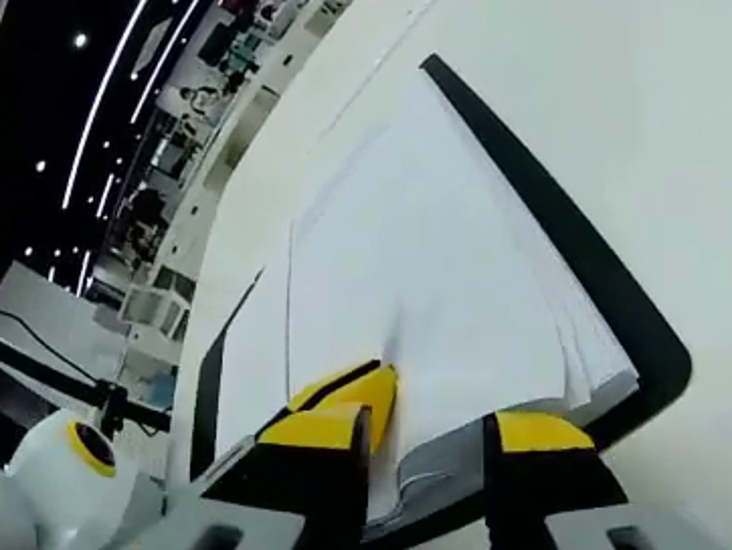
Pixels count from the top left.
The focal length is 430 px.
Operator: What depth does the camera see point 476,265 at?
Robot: 0.162 m
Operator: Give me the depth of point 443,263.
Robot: 0.178 m
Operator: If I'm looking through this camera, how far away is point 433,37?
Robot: 0.341 m
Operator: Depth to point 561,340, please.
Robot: 0.119 m
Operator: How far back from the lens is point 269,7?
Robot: 4.042 m
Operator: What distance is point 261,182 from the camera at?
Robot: 0.695 m
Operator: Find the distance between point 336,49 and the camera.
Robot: 0.700 m
